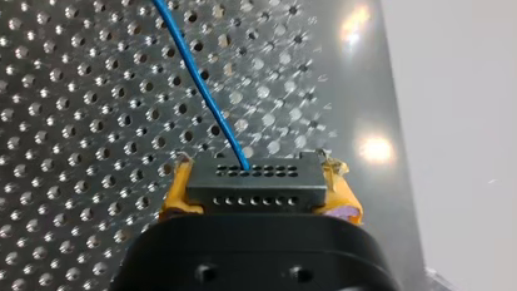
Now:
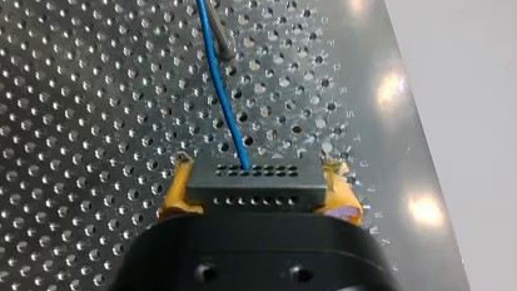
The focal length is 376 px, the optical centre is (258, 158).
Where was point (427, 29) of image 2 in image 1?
out of view
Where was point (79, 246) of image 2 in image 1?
[2, 160]
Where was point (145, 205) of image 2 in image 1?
[77, 116]
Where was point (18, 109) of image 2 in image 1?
out of view
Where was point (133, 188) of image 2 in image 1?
[62, 97]
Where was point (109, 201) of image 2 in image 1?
[34, 110]
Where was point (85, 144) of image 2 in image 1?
[3, 43]
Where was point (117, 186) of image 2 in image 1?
[42, 93]
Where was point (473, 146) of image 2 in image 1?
[434, 66]
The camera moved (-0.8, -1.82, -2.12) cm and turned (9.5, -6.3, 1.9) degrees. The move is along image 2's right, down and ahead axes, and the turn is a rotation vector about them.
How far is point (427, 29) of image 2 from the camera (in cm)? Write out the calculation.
Same point in image 1: out of view, so can't triangulate
Depth by eye: about 31.5 cm
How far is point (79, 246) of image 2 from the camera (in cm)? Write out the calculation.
Same point in image 1: (2, 160)
Lens distortion: small
Without the rotation = (2, 160) rotated by (-9.5, 6.3, -1.9) degrees = (56, 228)
Parallax in x = 56 - 79 = -23 px
Pixels from centre = 56 - 258 = -202 px
Depth = (focal length * move right - pixels from centre * move ahead) / parallax = (376 * (-0.8) - (-202) * (-2.12)) / (-23) = (-300.8 - 428.24) / (-23) = -729.04 / (-23) = 31.7 cm
